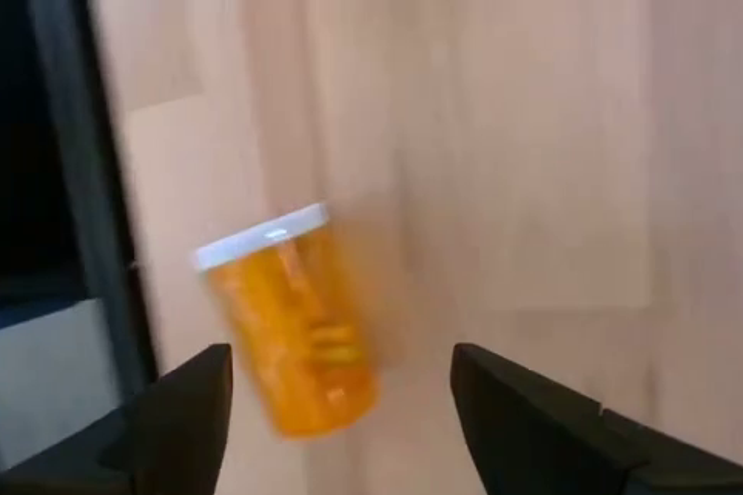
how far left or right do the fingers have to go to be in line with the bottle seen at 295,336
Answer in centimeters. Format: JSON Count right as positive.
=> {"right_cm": -1.4}
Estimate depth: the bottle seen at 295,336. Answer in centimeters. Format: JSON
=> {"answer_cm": 15.5}
